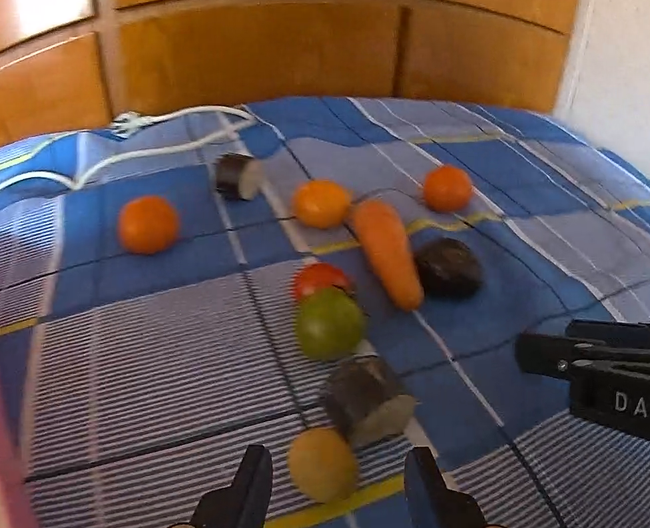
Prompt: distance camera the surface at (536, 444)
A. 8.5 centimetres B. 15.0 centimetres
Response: B

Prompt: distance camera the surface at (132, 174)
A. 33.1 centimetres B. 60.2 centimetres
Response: A

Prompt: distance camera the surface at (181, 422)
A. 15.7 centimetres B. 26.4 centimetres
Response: A

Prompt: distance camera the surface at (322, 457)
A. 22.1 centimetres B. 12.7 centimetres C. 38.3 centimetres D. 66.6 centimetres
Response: B

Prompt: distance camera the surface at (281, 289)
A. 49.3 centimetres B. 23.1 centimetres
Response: B

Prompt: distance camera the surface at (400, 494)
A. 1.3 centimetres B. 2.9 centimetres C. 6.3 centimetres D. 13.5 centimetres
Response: D

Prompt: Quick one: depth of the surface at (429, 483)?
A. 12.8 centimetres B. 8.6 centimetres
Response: B

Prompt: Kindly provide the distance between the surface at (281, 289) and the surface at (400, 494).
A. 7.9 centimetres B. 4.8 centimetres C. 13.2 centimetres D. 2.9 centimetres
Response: C

